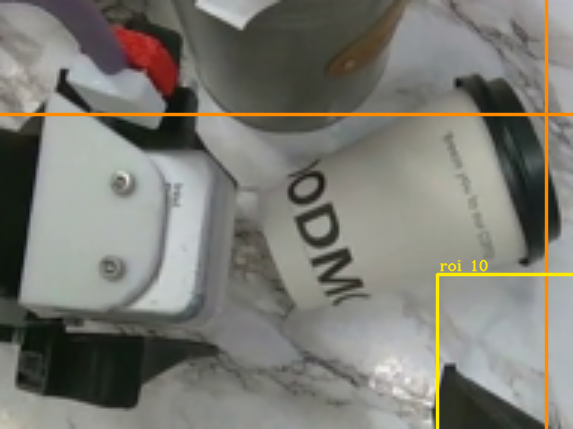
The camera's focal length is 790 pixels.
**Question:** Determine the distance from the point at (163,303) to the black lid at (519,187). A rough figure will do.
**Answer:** 191 mm

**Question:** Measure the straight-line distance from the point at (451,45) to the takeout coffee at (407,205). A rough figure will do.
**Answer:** 129 mm

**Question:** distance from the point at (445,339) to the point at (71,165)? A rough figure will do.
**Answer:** 265 mm

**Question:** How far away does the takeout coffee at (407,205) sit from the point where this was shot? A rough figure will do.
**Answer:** 341 mm

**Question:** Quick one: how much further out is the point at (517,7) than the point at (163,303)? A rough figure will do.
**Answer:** 251 mm

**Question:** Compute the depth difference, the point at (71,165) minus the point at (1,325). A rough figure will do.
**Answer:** -100 mm

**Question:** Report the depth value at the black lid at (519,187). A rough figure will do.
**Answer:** 326 mm

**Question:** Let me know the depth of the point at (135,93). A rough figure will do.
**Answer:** 177 mm

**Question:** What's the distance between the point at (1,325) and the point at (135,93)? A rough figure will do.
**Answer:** 148 mm

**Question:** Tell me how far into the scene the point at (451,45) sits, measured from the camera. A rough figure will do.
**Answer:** 431 mm

